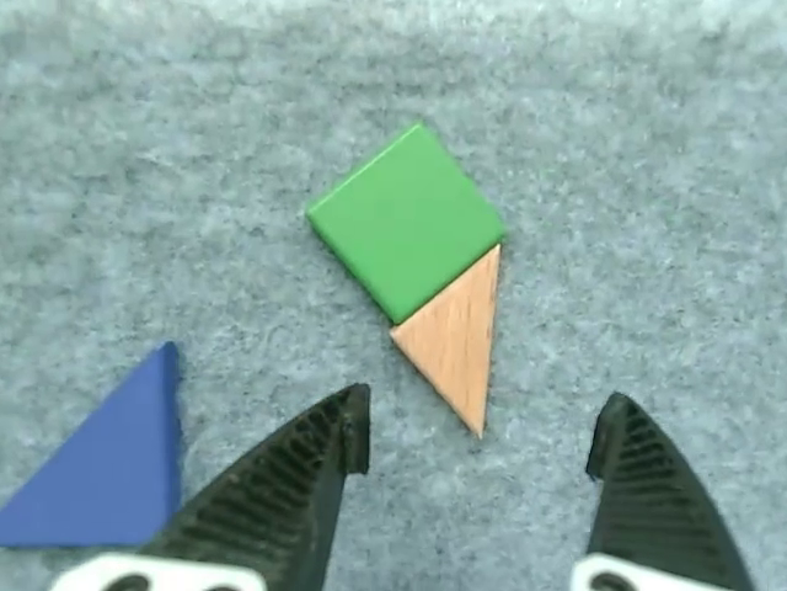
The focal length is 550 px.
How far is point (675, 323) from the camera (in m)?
0.15
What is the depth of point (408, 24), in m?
0.14
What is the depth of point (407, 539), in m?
0.14
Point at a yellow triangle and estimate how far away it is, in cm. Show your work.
Location: (446, 337)
Opposite edges: (391, 331), (490, 340)
Size in pixels = √((490 − 391)² + (340 − 331)²) = 99 px
True size ≈ 2.4 cm
Distance from the camera = focal length × true size ÷ size in pixels = 550 × 2.4 ÷ 99 = 13.3 cm
